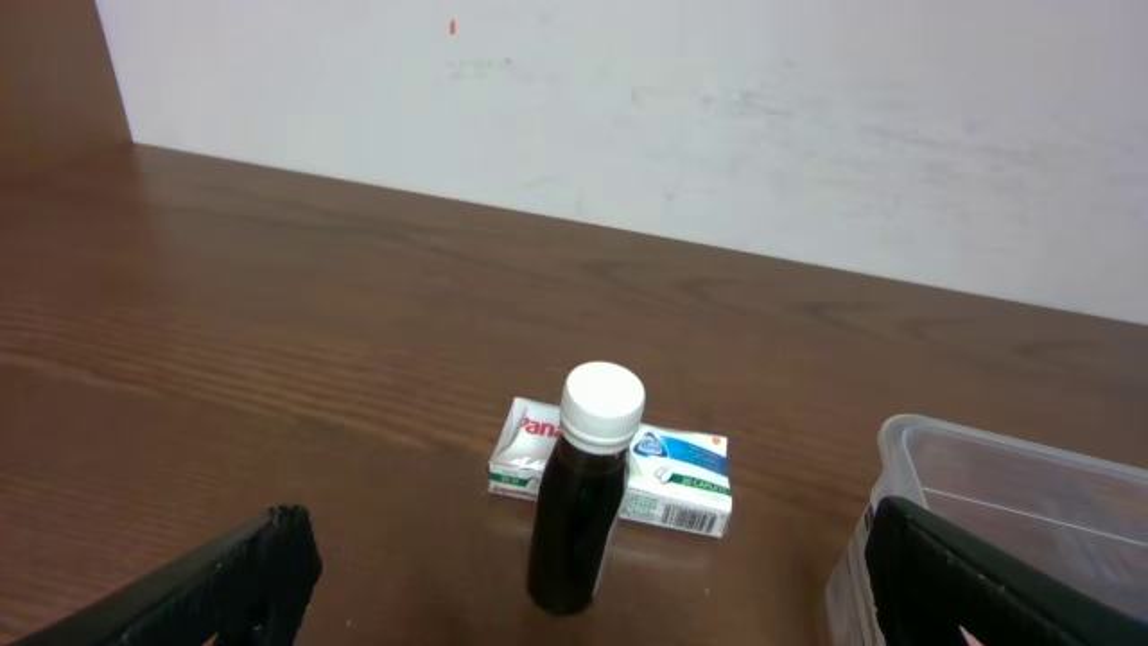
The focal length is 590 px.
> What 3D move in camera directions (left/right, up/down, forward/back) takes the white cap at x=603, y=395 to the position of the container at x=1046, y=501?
Right: 18.9 cm, then down: 4.9 cm, then forward: 3.4 cm.
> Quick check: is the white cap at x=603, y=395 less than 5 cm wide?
Yes.
